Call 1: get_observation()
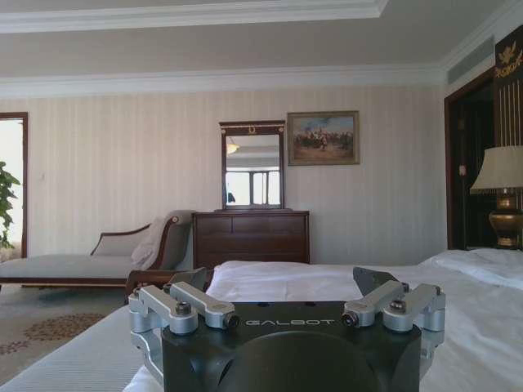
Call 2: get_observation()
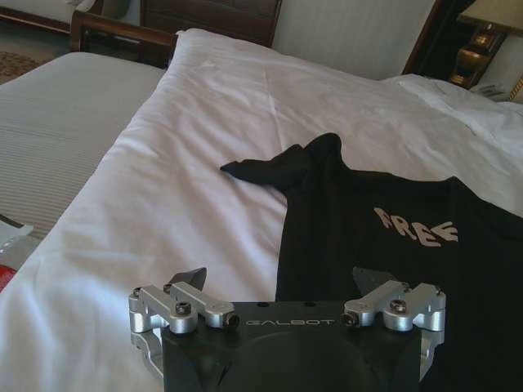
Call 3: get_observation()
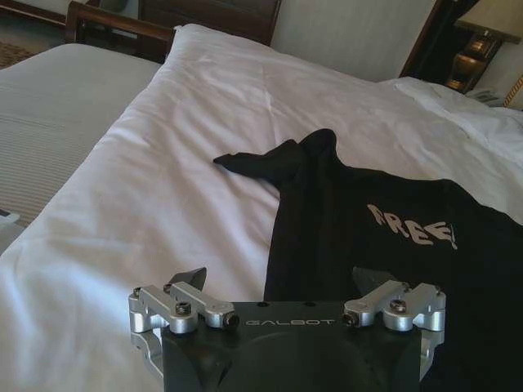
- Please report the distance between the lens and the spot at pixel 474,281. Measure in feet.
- about 1.4 ft
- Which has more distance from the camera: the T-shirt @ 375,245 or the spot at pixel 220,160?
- the spot at pixel 220,160
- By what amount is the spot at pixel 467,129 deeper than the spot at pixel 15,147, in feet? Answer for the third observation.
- about 1.7 ft
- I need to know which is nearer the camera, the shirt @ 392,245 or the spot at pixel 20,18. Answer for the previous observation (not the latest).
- the shirt @ 392,245
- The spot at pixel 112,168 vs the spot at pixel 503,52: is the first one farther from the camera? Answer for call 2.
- no
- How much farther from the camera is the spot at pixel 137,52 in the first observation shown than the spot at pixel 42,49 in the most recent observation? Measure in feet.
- 2.5 ft
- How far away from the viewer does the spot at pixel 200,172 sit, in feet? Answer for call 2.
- about 1.6 ft
